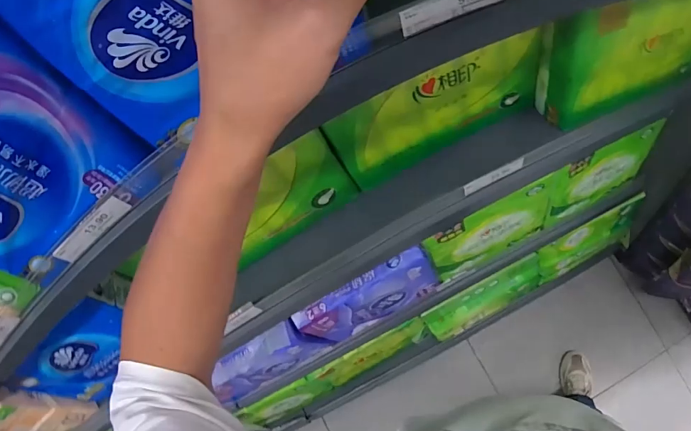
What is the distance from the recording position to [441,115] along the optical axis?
617 mm

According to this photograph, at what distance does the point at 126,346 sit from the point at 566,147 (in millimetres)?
660

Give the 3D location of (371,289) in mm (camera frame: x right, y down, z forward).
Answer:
(46, 133, 782)

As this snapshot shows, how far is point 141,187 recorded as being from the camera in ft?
1.202

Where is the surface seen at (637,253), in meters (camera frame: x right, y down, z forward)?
(0.908, 0.101, 1.153)

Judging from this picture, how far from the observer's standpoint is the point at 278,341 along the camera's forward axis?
771mm

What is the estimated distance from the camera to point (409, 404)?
1.411m

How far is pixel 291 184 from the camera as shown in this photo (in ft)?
1.975

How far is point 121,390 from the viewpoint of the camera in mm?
258

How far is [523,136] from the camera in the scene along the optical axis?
695 millimetres

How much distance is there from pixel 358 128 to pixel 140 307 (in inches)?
15.70

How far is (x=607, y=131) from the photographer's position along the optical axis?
65.1cm

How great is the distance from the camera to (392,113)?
1.901 feet

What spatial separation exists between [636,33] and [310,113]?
459mm

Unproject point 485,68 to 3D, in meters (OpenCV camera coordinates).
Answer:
(0.180, -0.209, 0.560)

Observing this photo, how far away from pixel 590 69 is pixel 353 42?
379mm

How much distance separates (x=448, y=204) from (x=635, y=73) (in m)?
0.367

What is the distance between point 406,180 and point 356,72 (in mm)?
381
